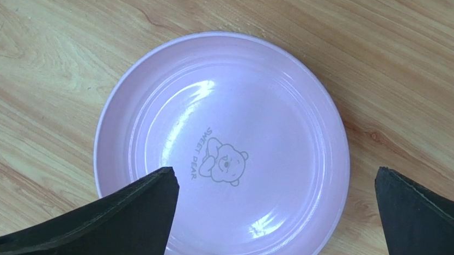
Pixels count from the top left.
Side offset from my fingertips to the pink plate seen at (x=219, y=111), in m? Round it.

0.05 m left or so.

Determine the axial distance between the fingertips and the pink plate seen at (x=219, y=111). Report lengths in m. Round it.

About 0.11 m, forward only.

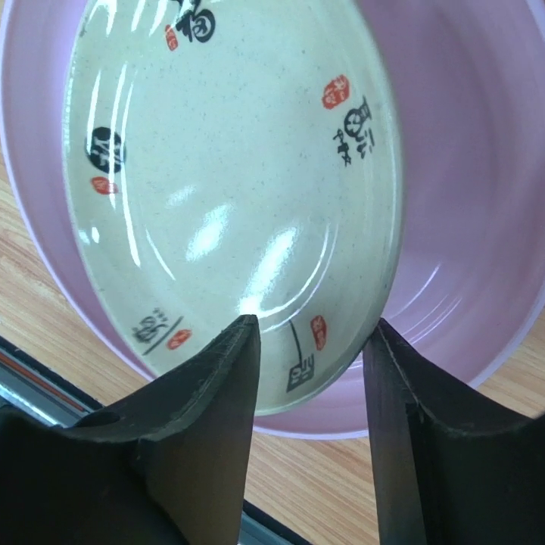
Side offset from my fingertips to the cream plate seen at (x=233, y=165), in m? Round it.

0.02 m left or so.

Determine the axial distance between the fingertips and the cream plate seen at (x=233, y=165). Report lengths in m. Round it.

About 0.04 m, forward only.

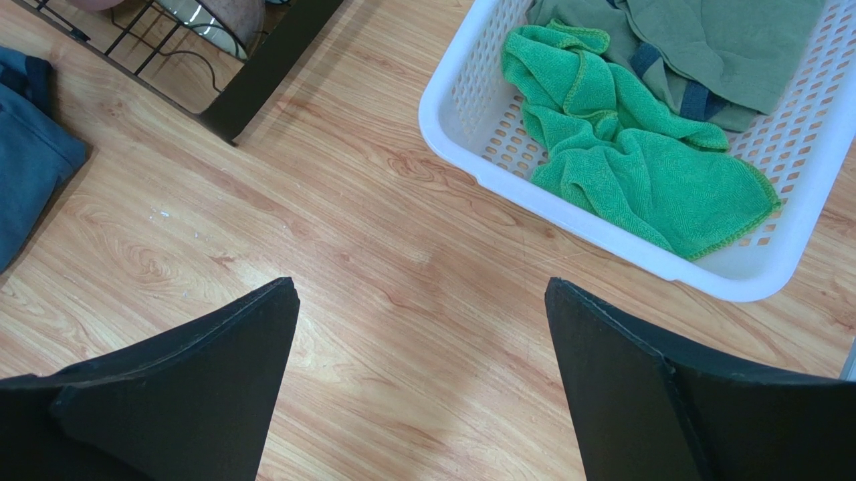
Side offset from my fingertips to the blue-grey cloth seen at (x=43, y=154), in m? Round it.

0.34 m left or so.

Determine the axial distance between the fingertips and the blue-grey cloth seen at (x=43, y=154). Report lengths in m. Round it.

About 0.22 m, forward only.

